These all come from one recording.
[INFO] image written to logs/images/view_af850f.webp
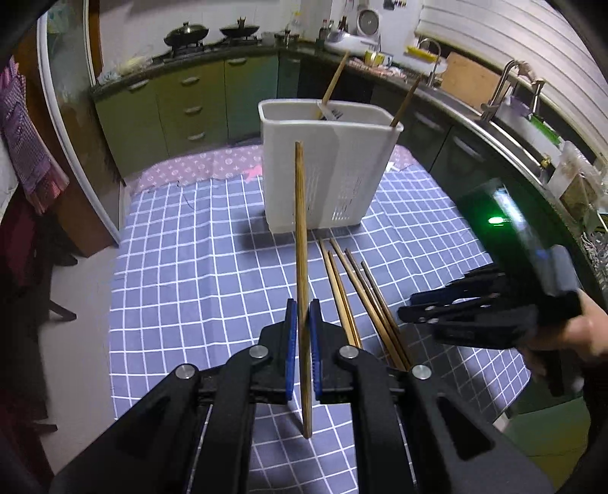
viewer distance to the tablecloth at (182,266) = 26.5 centimetres
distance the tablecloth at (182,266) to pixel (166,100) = 143.5 centimetres
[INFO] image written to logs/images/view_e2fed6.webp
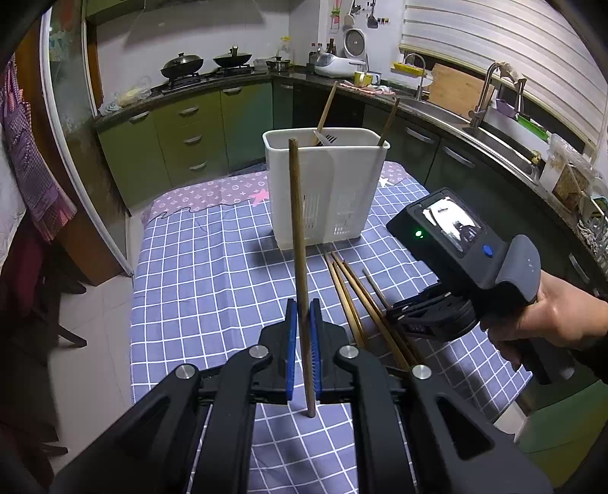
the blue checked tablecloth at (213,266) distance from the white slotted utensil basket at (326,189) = 18.6 centimetres
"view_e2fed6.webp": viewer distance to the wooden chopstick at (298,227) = 12.9 centimetres
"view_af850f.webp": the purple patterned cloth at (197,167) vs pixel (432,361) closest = pixel (432,361)
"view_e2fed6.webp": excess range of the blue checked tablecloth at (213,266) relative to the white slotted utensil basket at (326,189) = 4.5 centimetres
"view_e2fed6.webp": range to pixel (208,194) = 42.7 centimetres
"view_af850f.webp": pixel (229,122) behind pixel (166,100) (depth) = 41.5 centimetres
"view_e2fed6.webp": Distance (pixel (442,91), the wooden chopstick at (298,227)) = 142.8 centimetres
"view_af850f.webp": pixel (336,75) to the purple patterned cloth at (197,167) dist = 29.2 centimetres
